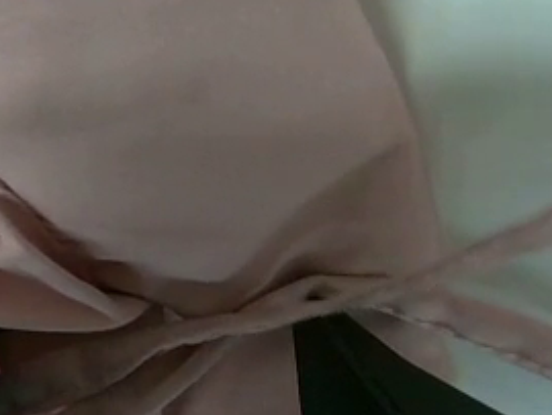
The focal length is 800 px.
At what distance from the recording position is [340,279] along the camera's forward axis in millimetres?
129

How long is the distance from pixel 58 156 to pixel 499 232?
0.218 ft

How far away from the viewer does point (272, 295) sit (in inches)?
5.14

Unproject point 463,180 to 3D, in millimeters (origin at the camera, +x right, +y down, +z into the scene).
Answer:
(26, -4, 118)

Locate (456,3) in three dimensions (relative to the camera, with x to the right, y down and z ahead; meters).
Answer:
(0.022, -0.025, 0.103)

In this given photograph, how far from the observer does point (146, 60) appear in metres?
0.11

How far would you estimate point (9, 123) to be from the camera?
0.12 metres

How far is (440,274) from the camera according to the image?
129 mm

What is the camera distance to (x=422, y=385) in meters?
0.10

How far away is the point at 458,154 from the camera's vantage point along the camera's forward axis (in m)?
0.12

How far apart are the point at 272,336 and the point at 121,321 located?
0.03 meters

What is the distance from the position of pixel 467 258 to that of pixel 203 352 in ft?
0.15

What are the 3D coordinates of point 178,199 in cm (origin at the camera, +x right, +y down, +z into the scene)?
(-1.5, -0.1, 12.1)

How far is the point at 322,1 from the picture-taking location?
10.8 cm

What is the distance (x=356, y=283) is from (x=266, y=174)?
0.02 m

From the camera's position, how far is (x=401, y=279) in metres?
0.13

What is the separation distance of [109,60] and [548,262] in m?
0.07
